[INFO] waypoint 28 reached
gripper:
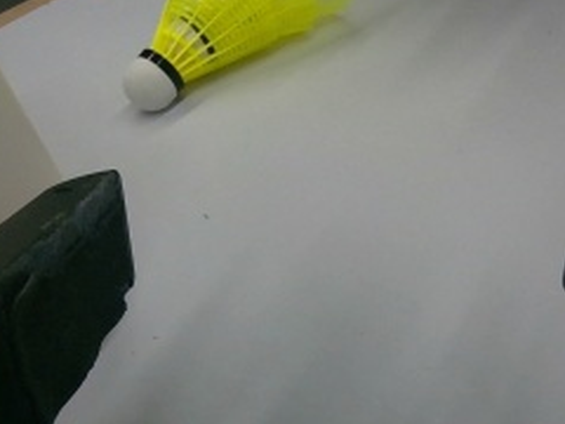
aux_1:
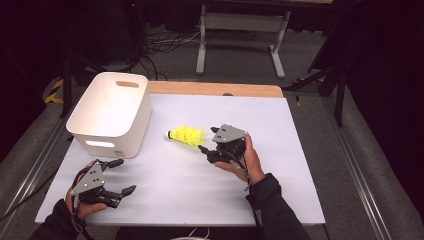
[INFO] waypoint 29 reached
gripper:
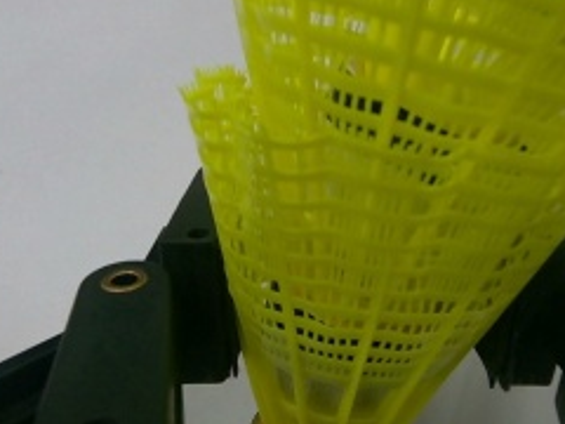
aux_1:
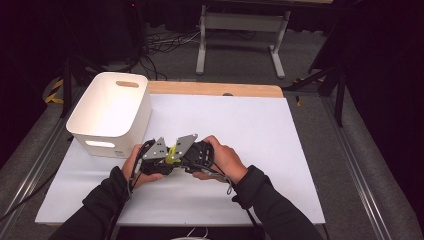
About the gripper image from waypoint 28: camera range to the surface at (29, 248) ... 75 mm.
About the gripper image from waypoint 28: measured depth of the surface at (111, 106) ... 286 mm.
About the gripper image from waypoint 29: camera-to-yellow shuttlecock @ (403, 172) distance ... 56 mm.
